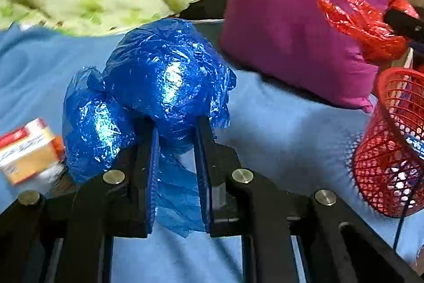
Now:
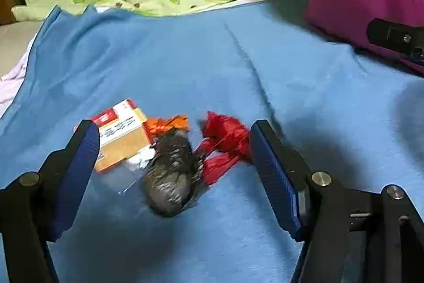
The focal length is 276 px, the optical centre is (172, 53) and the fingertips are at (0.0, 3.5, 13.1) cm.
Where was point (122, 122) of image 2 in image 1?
[32, 139]
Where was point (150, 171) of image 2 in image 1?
[57, 185]
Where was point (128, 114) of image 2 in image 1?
[38, 132]
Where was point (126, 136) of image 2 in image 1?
[36, 152]
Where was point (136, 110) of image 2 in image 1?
[46, 128]
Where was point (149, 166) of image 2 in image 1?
[57, 180]
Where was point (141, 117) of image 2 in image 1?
[49, 135]
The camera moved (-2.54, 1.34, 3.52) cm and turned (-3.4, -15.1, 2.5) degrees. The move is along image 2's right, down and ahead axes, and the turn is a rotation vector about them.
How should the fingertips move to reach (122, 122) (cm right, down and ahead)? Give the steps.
Same point in image 1: (32, 139)
Lens distortion: too large to triangulate
Depth ≈ 30.5 cm
Right of the camera ≈ -5.7 cm
Down from the camera ≈ 7.9 cm
From the fingertips = (right, down, depth) − fingertips = (-5.7, 7.9, 30.5) − (0.0, 3.5, 13.1) = (-5.7, 4.4, 17.4) cm
Between the fingers? no
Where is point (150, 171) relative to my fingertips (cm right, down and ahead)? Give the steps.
Same point in image 1: (57, 185)
Lens distortion: too large to triangulate
Depth ≈ 28.8 cm
Right of the camera ≈ -2.4 cm
Down from the camera ≈ 13.2 cm
From the fingertips = (right, down, depth) − fingertips = (-2.4, 13.2, 28.8) − (0.0, 3.5, 13.1) = (-2.4, 9.7, 15.7) cm
Between the fingers? no
